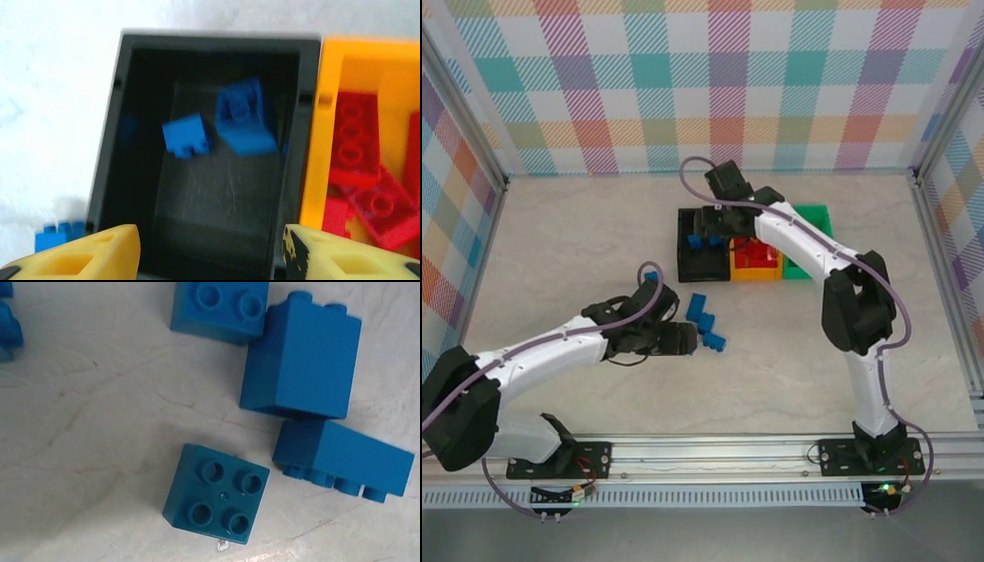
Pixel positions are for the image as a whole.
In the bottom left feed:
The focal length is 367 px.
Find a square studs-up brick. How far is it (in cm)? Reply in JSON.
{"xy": [217, 493], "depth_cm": 13.8}
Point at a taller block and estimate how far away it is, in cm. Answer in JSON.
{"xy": [302, 355], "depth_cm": 13.0}
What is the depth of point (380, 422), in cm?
18.4
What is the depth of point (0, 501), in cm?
13.1
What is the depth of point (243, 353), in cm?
15.6
